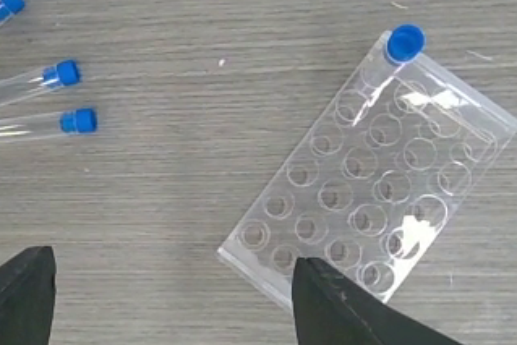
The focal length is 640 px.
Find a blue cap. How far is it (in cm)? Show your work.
Position in the image: (404, 46)
Edges: (395, 64), (414, 26)
Size in pixels = √((414 − 395)² + (64 − 26)²) = 42 px
Physical size ≈ 1.5 cm
Distance = focal length × physical size ÷ size in pixels = 640 × 1.5 ÷ 42 = 22.9 cm
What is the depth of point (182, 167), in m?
0.334
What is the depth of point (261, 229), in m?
0.325
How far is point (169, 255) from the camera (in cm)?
33.2
